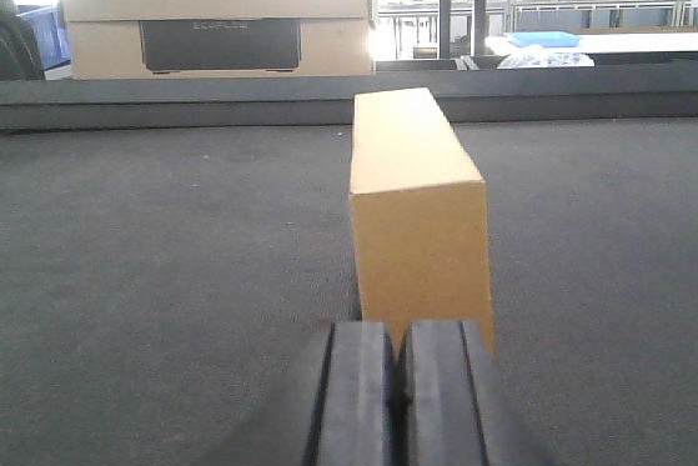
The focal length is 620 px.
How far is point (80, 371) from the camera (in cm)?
38.8
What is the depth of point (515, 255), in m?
0.521
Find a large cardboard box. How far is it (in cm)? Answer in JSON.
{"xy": [214, 8], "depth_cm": 93.9}
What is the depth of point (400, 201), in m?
0.217
